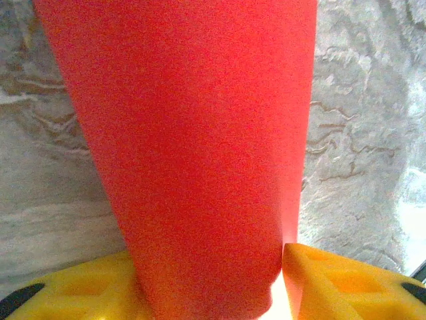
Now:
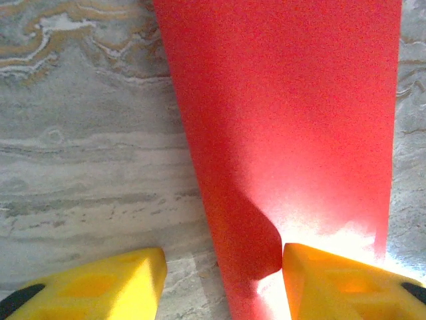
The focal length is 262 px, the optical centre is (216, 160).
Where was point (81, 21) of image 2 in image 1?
[19, 94]
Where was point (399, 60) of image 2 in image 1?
[318, 125]
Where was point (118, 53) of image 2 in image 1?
[62, 126]
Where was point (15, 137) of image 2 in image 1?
out of view
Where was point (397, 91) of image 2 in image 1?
[316, 149]
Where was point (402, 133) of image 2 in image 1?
[319, 180]
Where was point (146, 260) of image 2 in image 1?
moved
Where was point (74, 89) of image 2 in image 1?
[7, 163]
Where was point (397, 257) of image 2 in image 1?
hidden
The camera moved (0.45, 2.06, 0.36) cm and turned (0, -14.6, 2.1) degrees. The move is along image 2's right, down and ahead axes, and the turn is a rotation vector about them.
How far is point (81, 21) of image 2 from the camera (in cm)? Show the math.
In image 1: (19, 94)
Lens distortion: small
Without the rotation = (19, 94) rotated by (0, 14.6, -2.1) degrees = (106, 108)
Parallax in y = 108 − 21 = 87 px
Pixels from centre = 108 − 160 = -52 px
Depth = (focal length × move down − pixels from centre × move ahead) / parallax = (262 × 2.06 − (-52) × 0.36) / 87 = (539.72 − (-18.72)) / 87 = 558.44 / 87 = 6.4 cm
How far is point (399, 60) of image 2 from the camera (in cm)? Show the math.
In image 1: (318, 125)
Lens distortion: small
Without the rotation = (318, 125) rotated by (0, 14.6, -2.1) degrees = (404, 114)
Parallax in y = 114 − 60 = 54 px
Pixels from centre = 114 − 160 = -46 px
Depth = (focal length × move down − pixels from centre × move ahead) / parallax = (262 × 2.06 − (-46) × 0.36) / 54 = (539.72 − (-16.56)) / 54 = 556.28 / 54 = 10.3 cm
